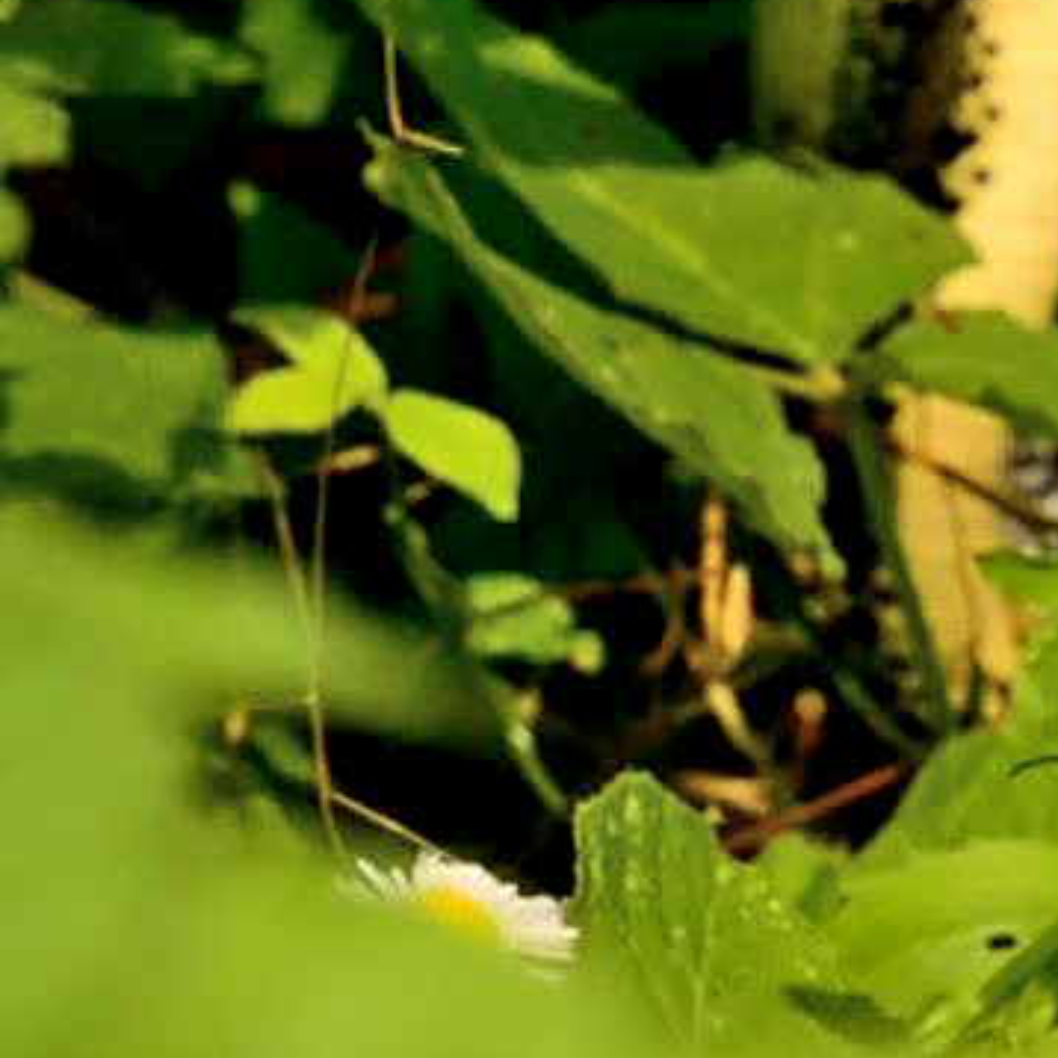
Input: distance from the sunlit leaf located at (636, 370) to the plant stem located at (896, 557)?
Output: 6.0 cm
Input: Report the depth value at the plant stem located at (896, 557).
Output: 60.3 cm
